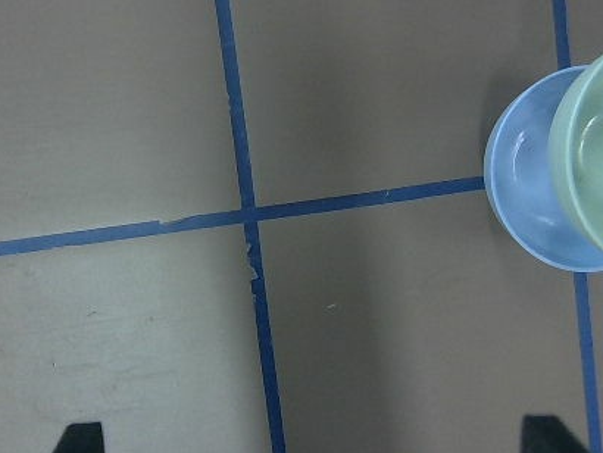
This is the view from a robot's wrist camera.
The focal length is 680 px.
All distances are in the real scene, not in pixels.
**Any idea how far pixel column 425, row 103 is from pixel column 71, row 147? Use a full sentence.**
In the real scene, pixel column 425, row 103 and pixel column 71, row 147 are separated by 0.254 meters, point to point.

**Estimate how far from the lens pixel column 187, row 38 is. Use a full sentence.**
Judging by eye, pixel column 187, row 38 is 0.464 meters from the camera.

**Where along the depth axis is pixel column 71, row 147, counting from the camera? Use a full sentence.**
From the viewpoint of this photo, pixel column 71, row 147 is 0.463 meters away.

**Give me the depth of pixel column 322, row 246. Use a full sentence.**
In this image, the depth of pixel column 322, row 246 is roughly 0.496 meters.

